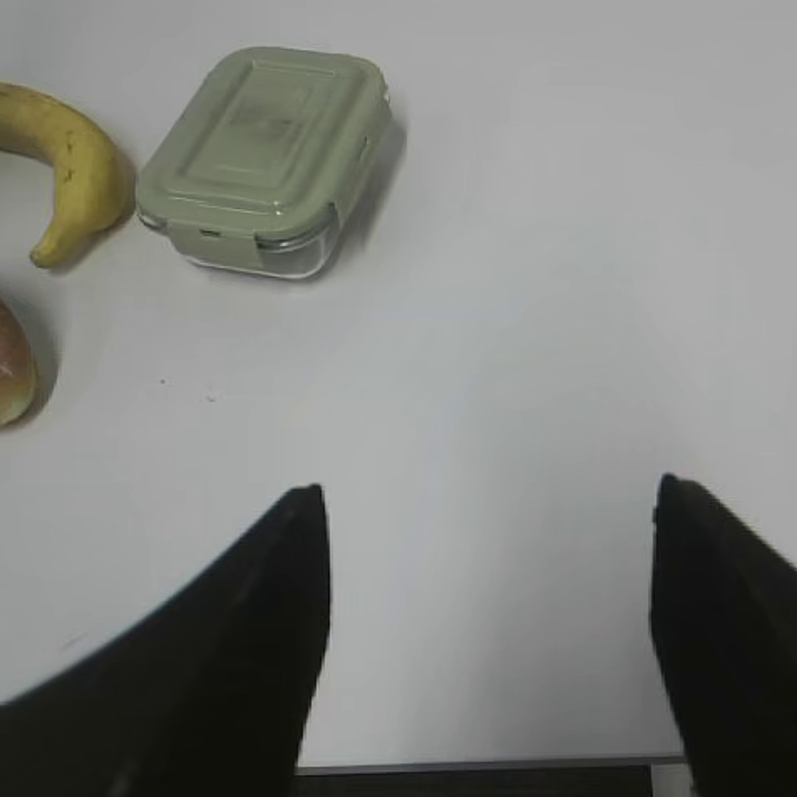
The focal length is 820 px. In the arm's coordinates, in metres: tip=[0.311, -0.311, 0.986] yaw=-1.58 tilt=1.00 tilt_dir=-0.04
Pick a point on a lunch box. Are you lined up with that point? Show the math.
Lunch box: pixel (268, 154)
Going straight down, the gripper lands at: (451, 759)
Error right in the picture: about -0.094 m
Error up in the picture: about 0.265 m
Picture right, in the arm's axes = (cos(yaw), sin(yaw)) = (cos(-1.58), sin(-1.58)) = (-0.009, -1.000)
Picture up, in the arm's axes = (-sin(yaw), cos(yaw)) = (1.000, -0.009)
Move = error right * picture right + error up * picture up = -0.094 * (-0.009, -1.000) + 0.265 * (1.000, -0.009) = (0.266, 0.092) m
New position = tip + move = (0.311, -0.311) + (0.266, 0.092) = (0.577, -0.219) m
Length of the move = sqrt(0.266^2 + 0.092^2) = 0.281 m
Lined up (within 0.02 m)? 0.281 >= 0.02, so no
